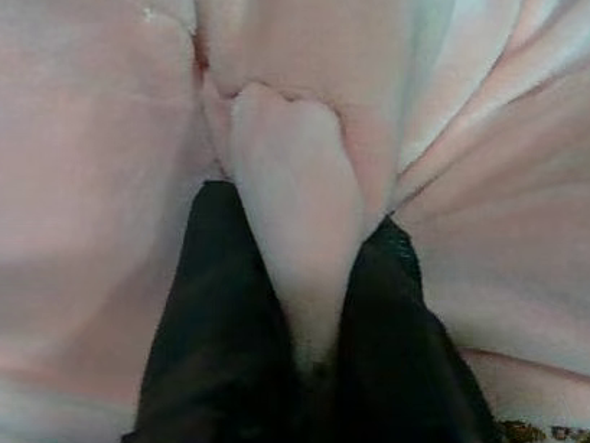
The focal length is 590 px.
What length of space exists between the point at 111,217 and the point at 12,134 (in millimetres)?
20

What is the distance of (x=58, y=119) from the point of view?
3.51 inches

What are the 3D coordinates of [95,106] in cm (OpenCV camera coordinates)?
(-3.2, -1.8, 9.0)

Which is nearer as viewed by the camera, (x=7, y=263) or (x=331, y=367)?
(x=331, y=367)

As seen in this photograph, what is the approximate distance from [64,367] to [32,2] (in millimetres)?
56

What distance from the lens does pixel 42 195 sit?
0.088 metres

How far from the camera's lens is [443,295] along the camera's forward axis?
87mm

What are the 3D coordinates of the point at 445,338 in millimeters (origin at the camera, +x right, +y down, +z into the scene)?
(15, 12, 64)

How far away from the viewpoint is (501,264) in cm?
8.9

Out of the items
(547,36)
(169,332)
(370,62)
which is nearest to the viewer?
(169,332)

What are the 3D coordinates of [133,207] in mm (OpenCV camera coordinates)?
(-26, -2, 91)

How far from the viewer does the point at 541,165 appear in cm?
10.1

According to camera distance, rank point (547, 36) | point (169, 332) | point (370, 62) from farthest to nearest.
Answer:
point (547, 36) → point (370, 62) → point (169, 332)

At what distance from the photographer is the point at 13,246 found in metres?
0.087

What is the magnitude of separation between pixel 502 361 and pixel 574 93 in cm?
5.5

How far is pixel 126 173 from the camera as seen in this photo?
0.091 metres

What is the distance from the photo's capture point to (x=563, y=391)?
84 millimetres

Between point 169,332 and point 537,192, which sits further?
point 537,192

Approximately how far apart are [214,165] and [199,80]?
1.4cm

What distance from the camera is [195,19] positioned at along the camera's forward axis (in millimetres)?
91

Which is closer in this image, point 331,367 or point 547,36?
point 331,367

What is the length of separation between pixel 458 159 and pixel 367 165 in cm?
3.2
